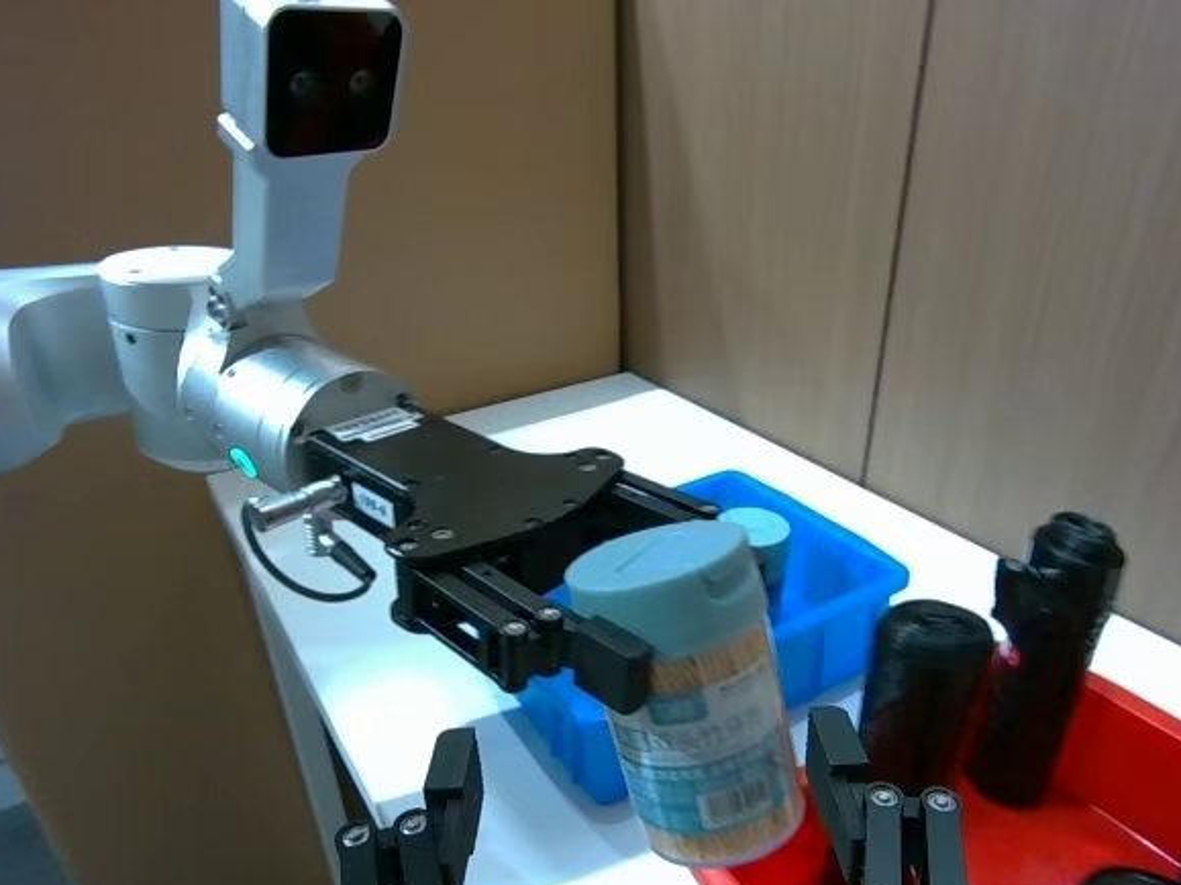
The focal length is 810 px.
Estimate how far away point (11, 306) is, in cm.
30.0
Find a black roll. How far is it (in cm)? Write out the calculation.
Pixel: (935, 647)
Edge pixels: (868, 680), (972, 710)
Apparent size = √((972 − 868)² + (710 − 680)²) = 108 px
True size ≈ 3.9 cm
Distance = focal length × true size / apparent size = 810 × 3.9 / 108 = 29.2 cm
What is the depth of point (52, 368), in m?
0.315
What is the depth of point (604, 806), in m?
0.426
